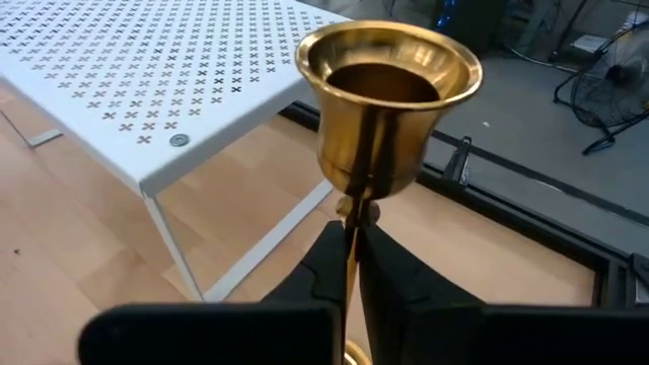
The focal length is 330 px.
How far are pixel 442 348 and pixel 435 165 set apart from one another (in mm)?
345

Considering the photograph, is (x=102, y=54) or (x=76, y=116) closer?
(x=76, y=116)

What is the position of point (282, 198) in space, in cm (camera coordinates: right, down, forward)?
(-4.3, 1.7, 34.4)

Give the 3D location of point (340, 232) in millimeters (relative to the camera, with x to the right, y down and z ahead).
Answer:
(5, 15, 95)

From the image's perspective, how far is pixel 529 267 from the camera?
0.996 feet

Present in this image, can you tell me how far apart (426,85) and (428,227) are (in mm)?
262

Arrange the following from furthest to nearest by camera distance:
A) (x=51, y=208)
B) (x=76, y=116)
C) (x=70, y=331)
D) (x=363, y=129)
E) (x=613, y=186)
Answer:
(x=613, y=186), (x=51, y=208), (x=70, y=331), (x=76, y=116), (x=363, y=129)

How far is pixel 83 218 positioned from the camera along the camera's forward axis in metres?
0.313

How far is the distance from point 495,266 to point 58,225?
410 mm

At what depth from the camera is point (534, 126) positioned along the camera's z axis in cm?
180.7

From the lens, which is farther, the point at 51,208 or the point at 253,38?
the point at 51,208

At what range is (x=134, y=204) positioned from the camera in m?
0.328

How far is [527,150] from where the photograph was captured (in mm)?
1661

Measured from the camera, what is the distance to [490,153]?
1634 millimetres

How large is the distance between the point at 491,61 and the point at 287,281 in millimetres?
2686

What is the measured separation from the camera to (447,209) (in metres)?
0.346

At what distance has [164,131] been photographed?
0.170 meters
